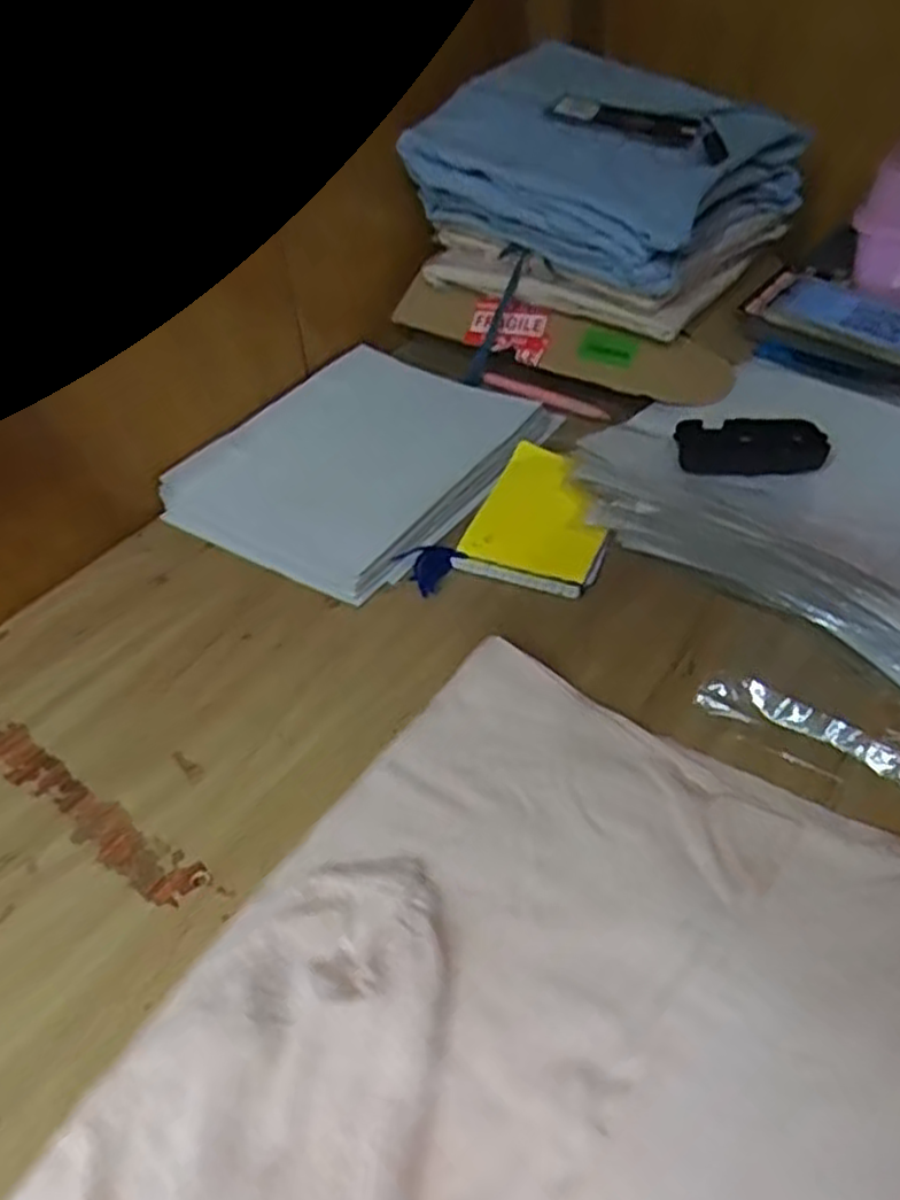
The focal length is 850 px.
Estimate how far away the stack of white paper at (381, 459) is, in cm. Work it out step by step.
Opposite edges: (164, 518), (553, 423)
Real size ≈ 33.5 cm
Apparent size = √((553 − 164)² + (518 − 423)²) = 400 px
Distance = focal length × real size / apparent size = 850 × 33.5 / 400 = 71.2 cm
